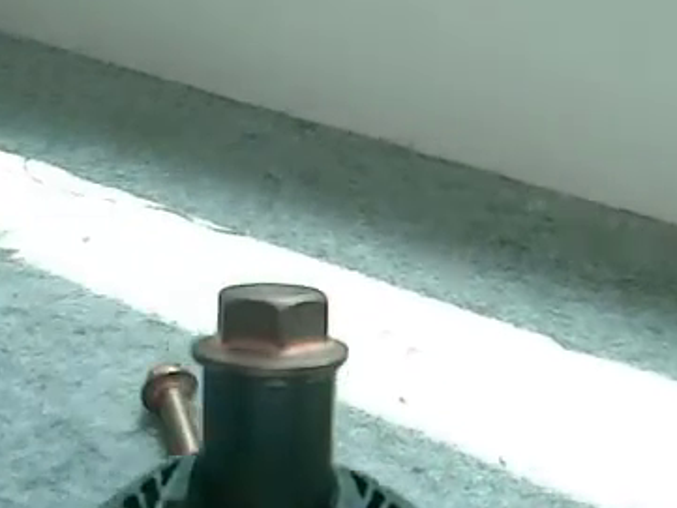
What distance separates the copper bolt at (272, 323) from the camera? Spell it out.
Eleven centimetres.
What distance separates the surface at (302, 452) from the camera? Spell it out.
Eleven centimetres.
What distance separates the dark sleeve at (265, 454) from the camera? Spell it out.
Eleven centimetres.
